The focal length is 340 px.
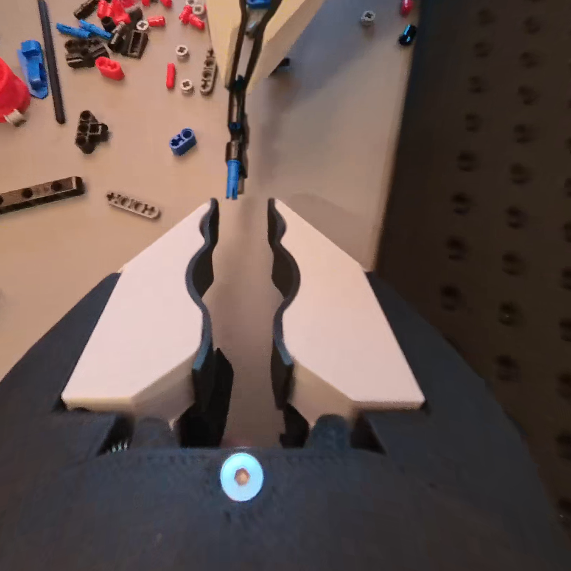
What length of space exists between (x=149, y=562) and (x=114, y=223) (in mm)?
159

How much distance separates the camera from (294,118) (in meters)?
0.18

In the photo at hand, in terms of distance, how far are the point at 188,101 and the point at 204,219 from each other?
0.11m

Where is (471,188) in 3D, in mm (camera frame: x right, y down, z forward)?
(83, -46, 162)

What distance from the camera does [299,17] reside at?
0.12 meters

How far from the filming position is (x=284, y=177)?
0.18m

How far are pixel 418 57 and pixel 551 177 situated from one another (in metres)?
0.09

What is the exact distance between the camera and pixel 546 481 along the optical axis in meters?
0.15

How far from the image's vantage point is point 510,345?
0.15m

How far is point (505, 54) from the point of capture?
0.567ft

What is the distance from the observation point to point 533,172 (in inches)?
6.49

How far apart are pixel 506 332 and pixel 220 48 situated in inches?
6.35

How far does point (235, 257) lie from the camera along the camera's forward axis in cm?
17.1

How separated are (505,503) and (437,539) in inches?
0.59

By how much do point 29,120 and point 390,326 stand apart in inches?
8.73

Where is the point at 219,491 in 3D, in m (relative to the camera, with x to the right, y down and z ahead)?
(-0.010, 0.028, 0.052)

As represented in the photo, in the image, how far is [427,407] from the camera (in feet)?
0.23

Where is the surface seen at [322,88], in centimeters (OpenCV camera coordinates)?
(2.0, -11.5, 18.6)
